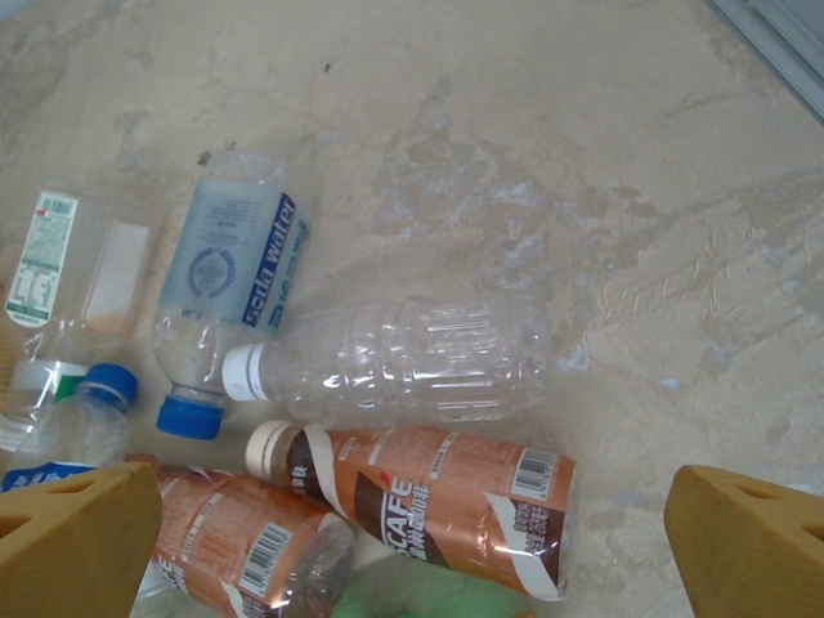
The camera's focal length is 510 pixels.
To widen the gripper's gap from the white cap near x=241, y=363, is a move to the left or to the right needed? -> right
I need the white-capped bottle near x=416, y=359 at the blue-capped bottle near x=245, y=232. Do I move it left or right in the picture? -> left
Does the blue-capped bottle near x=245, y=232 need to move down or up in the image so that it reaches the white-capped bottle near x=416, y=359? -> down
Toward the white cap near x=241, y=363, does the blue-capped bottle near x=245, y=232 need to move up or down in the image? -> down
